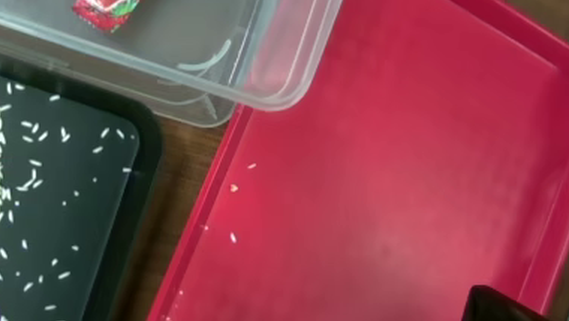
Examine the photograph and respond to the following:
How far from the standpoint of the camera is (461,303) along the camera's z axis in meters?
0.398

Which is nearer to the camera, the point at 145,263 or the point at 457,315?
the point at 145,263

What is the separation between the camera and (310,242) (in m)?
0.346

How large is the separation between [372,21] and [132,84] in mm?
174

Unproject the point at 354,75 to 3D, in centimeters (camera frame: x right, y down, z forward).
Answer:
(4.8, -6.0, 34.8)

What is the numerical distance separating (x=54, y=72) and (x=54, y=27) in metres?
0.027

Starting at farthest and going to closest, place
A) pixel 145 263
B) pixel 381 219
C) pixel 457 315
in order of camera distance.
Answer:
pixel 457 315, pixel 381 219, pixel 145 263

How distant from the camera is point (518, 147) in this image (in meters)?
0.408

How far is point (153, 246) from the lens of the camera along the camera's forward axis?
1.002 feet

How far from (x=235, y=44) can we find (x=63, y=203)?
5.76 inches

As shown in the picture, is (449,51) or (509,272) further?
(509,272)

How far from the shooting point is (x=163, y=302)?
1.005ft

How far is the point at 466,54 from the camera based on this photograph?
382 millimetres

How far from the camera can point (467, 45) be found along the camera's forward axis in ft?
1.254

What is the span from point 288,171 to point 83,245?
0.141 meters

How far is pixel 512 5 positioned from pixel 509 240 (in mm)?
187

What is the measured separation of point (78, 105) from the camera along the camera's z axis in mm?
281

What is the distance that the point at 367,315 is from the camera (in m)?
0.367

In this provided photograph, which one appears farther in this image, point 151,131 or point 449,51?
point 449,51

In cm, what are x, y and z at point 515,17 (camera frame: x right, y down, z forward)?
(17.2, -10.8, 38.1)

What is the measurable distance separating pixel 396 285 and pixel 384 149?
102 mm

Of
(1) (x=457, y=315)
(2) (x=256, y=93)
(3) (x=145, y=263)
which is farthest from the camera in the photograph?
(1) (x=457, y=315)

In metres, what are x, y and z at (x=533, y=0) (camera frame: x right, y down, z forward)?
(0.199, -0.129, 0.409)
